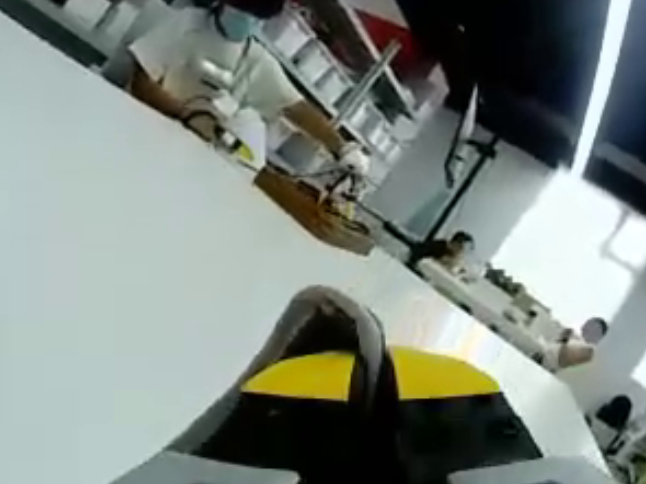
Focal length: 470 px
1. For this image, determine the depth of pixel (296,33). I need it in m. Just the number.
2.750
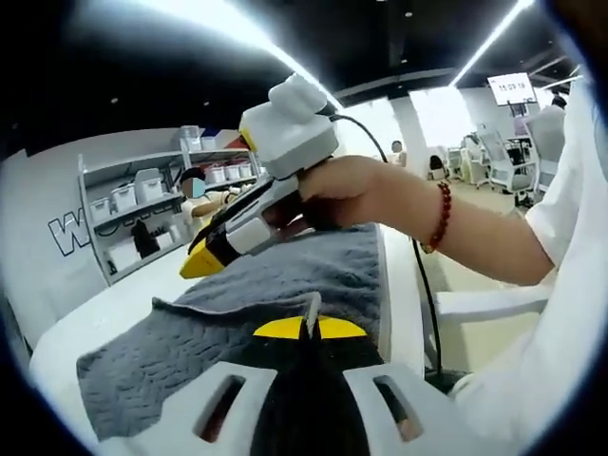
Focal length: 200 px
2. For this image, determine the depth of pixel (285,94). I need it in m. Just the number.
0.121
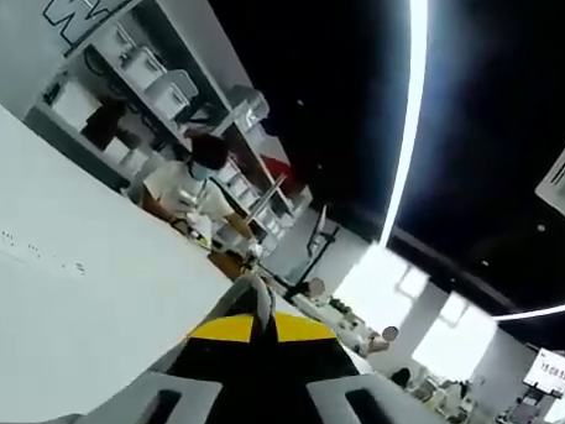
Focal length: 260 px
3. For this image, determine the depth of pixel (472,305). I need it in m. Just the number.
4.393
